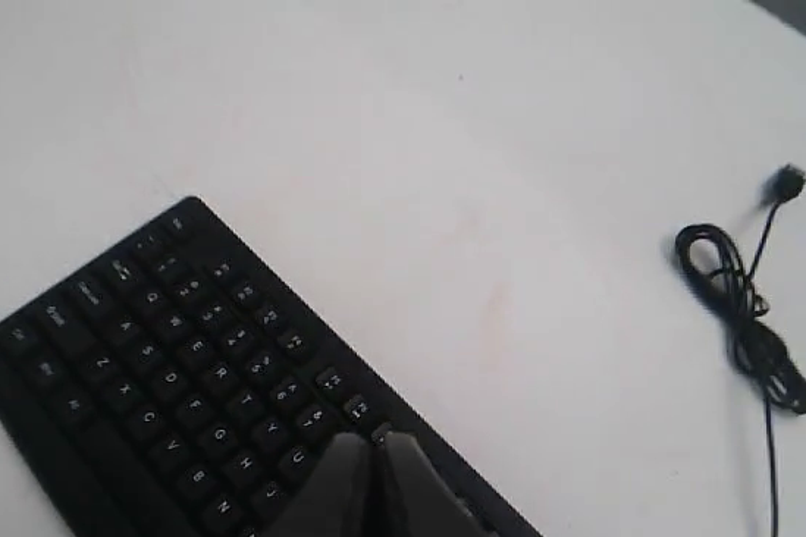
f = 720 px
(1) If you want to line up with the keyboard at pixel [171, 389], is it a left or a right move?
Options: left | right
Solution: left
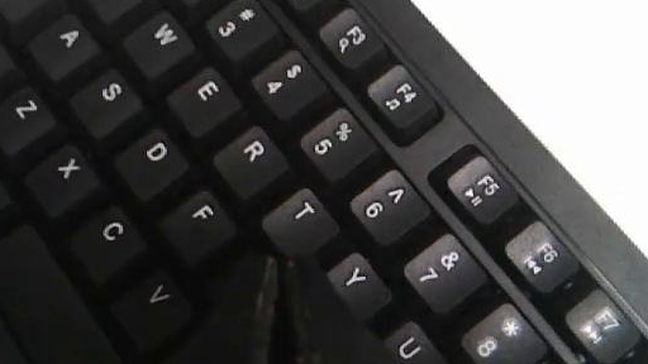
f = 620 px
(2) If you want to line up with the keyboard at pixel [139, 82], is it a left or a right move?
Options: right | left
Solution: left
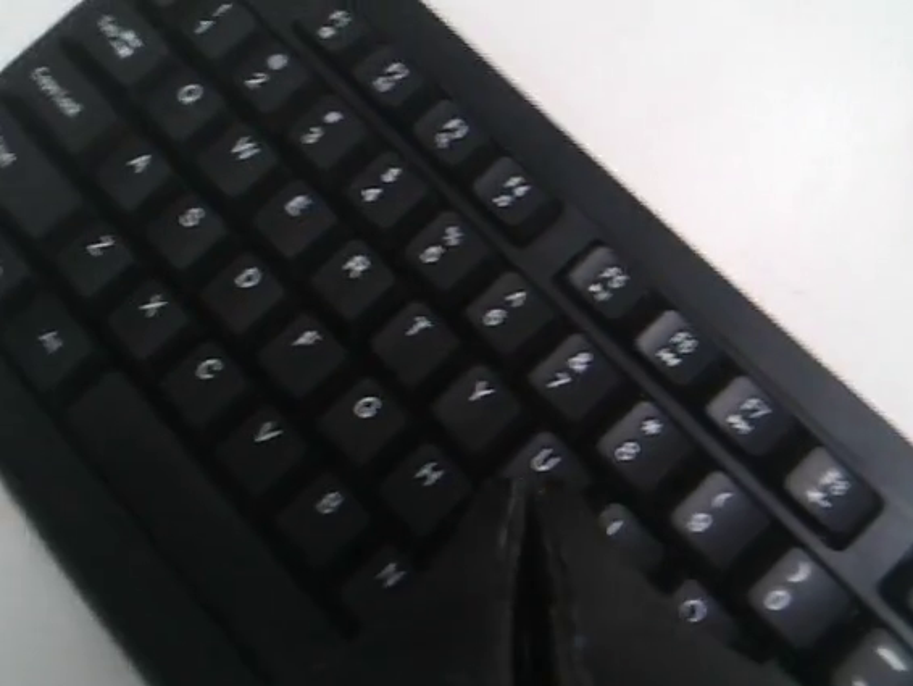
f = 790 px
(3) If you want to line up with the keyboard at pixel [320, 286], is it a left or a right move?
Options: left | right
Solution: left
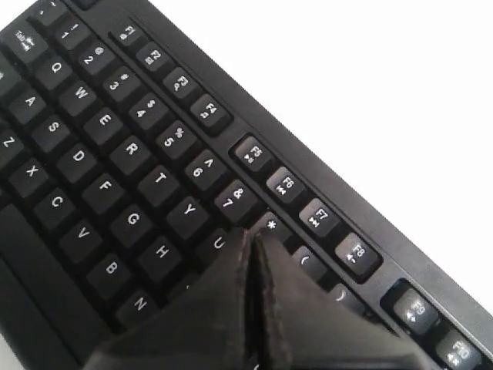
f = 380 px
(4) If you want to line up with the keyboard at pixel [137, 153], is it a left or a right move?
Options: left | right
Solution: left
